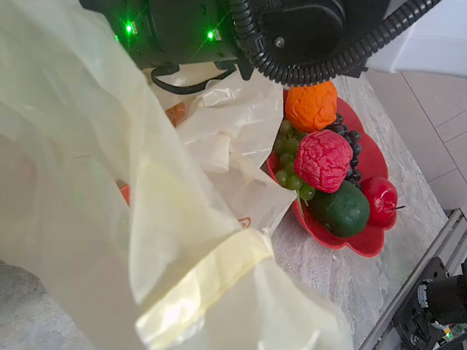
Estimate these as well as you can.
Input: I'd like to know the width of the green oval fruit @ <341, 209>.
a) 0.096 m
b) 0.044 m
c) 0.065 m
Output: c) 0.065 m
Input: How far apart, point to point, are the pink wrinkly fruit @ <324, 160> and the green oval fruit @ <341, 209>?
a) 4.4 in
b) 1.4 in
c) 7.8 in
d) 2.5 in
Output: d) 2.5 in
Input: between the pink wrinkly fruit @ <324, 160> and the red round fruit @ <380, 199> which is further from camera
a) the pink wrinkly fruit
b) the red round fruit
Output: b) the red round fruit
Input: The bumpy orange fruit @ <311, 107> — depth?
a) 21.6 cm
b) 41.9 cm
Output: b) 41.9 cm
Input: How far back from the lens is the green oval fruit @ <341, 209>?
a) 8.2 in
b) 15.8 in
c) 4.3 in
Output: b) 15.8 in
